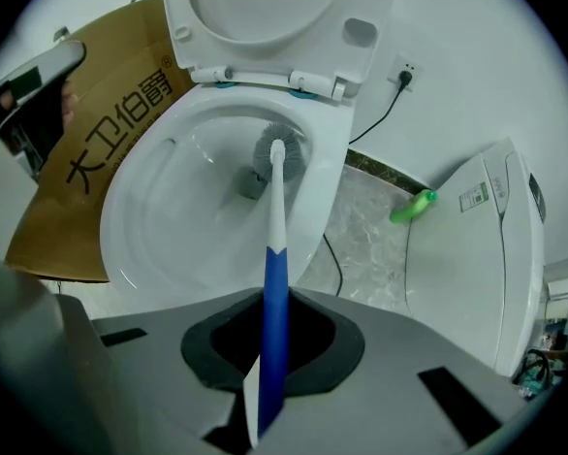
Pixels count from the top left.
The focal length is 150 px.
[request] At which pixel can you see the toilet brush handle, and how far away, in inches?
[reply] [274, 262], 4.3 in
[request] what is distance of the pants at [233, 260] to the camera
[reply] I can't see the pants here.
